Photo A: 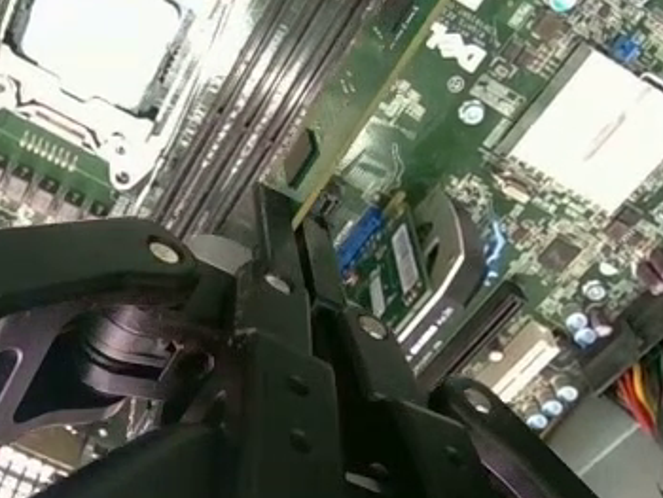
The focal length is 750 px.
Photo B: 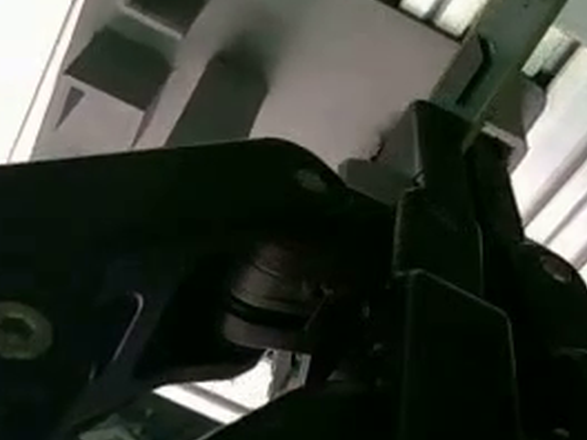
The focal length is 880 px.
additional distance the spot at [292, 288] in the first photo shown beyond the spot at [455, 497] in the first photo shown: 4 centimetres.
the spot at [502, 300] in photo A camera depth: 29 centimetres.
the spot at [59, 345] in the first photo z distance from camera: 10 centimetres.
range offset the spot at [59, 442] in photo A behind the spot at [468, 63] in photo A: 5 centimetres.
